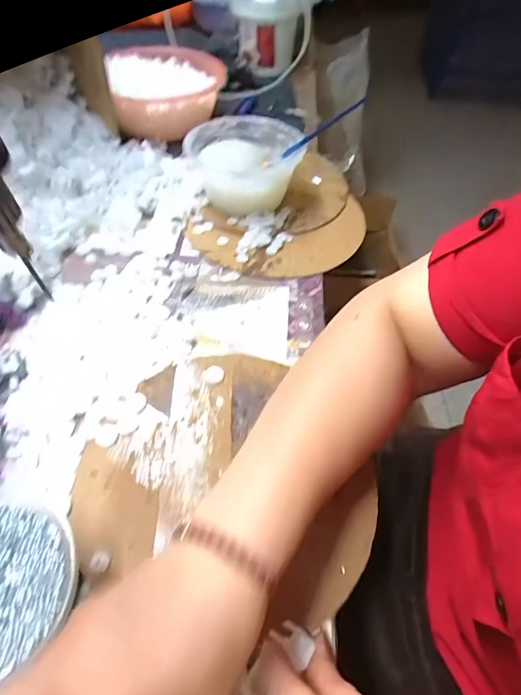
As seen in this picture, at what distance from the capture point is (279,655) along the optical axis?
218mm

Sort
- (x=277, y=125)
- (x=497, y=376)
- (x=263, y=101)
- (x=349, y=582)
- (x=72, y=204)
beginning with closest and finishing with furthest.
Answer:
(x=497, y=376), (x=349, y=582), (x=72, y=204), (x=277, y=125), (x=263, y=101)

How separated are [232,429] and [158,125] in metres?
0.523

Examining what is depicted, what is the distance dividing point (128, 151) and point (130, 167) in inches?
1.19

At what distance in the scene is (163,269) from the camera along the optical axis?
454 millimetres

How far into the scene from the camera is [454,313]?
9.21 inches

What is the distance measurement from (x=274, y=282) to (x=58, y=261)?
24.8 cm

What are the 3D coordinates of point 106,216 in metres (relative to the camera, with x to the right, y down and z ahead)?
(-0.192, -0.163, 0.498)

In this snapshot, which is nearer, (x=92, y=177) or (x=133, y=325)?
(x=133, y=325)

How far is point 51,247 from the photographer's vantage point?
45.0 cm

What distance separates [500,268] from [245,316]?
0.253 meters

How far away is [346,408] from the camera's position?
251 millimetres

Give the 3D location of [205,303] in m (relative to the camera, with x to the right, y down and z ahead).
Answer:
(-0.060, -0.048, 0.430)

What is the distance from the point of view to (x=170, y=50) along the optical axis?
704 millimetres

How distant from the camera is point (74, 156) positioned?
0.502 meters

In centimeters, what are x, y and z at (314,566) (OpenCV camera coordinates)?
(3.8, 15.6, 28.3)

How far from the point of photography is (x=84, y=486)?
30.7cm

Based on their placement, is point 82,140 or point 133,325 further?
point 82,140

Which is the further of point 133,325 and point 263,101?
point 263,101

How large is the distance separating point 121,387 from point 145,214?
261 mm

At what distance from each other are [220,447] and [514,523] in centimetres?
20.5

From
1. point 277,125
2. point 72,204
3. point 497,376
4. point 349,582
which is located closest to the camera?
point 497,376

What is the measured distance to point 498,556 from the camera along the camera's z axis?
209 millimetres
